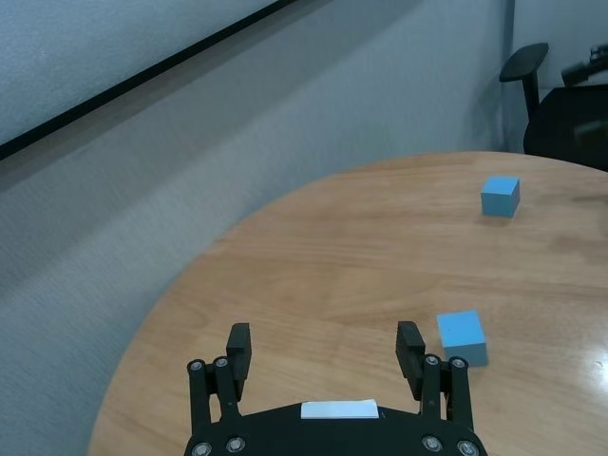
### I'd like to know the distance between the point at (x=578, y=119) and the dark office chair at (x=560, y=105). Tell me briefly.
4.0 in

### Which object, the point at (x=178, y=279) or the point at (x=578, y=119), has more distance to the camera? Tell me briefly.
My answer is the point at (x=578, y=119).

### Which is closer to where the photo was taken from, the dark office chair at (x=560, y=105) or the point at (x=370, y=61)? Tell me briefly.
I'd say the point at (x=370, y=61).

### How far away from the viewer does the point at (x=479, y=140) sit? Tell me briefly.
Its depth is about 47.2 in.

### Of the two, the point at (x=370, y=109) and the point at (x=97, y=302), which is closest to the camera? Tell me briefly.
It's the point at (x=97, y=302).

### How far into the scene is the point at (x=532, y=69), counting from the camera? Tell me briefly.
Maybe 39.0 in.

### So how far is the point at (x=178, y=279) from the point at (x=370, y=109)? Tell me briefly.
Straight line: 20.5 in.

